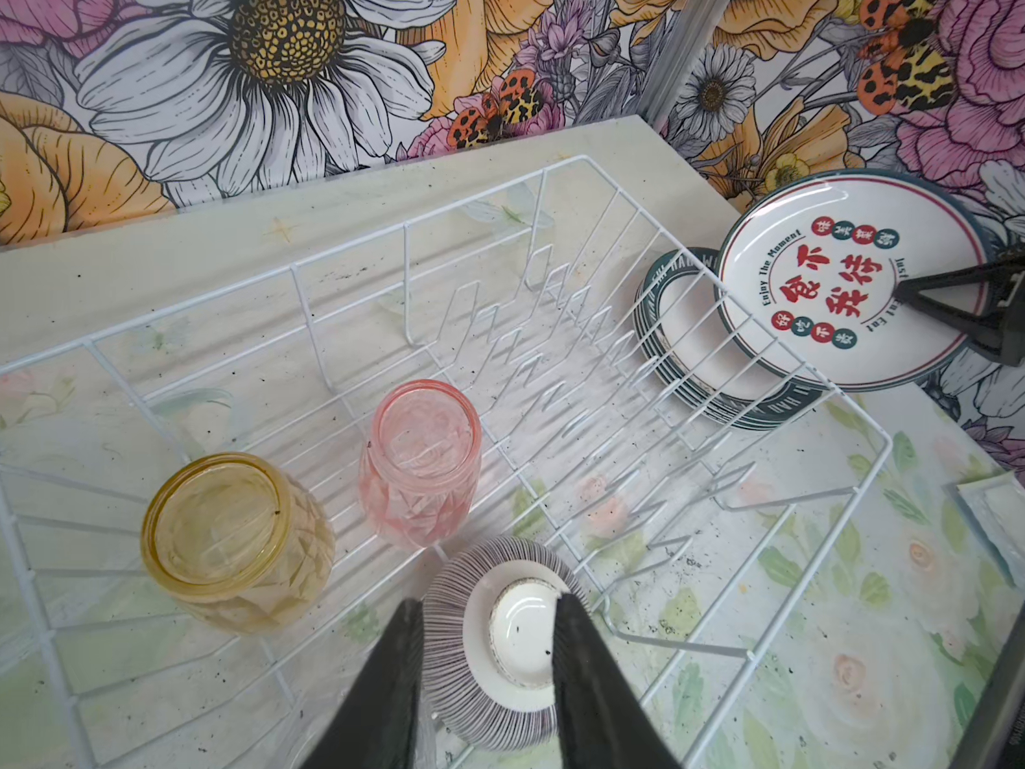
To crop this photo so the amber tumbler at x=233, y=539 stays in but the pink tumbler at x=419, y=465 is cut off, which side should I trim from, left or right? right
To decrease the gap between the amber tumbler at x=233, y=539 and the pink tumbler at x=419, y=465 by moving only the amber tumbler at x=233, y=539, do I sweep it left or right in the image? right
